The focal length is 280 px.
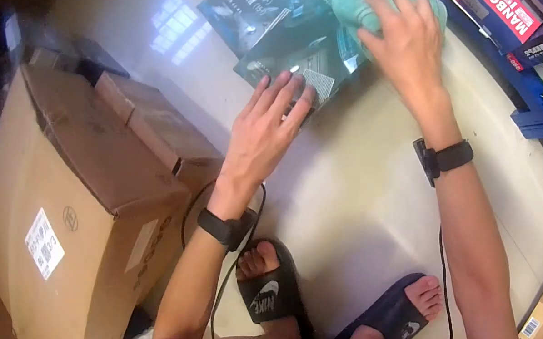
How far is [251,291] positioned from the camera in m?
0.506

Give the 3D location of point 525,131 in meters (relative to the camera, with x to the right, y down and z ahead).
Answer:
(0.509, -0.102, 0.396)

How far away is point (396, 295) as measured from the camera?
478mm

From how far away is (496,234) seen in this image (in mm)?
235

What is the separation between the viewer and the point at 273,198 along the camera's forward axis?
540 mm

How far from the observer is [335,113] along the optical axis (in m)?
0.511

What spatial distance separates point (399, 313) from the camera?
45.2 cm

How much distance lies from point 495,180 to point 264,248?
1.636ft

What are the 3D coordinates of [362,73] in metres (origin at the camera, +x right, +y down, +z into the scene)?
(0.163, -0.187, 0.494)

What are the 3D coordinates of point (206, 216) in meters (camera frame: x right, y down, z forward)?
(-0.090, 0.062, 0.373)

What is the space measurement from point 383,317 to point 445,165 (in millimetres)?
367

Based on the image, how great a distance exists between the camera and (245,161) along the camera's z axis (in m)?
0.363

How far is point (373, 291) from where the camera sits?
50.0 cm

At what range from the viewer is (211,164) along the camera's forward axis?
48.0 cm

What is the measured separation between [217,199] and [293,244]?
0.733 feet

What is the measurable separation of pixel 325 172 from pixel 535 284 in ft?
1.972
